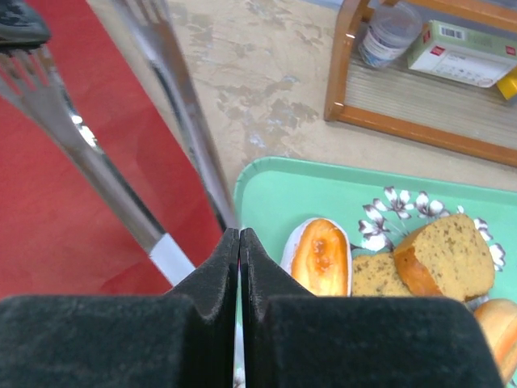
If the loaf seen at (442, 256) were pushed directly away from the centre of the photo, which way would it move in the image, left or right?
right
Should a centred tool travel towards or away from the left side of the frame to grab the loaf?
away from
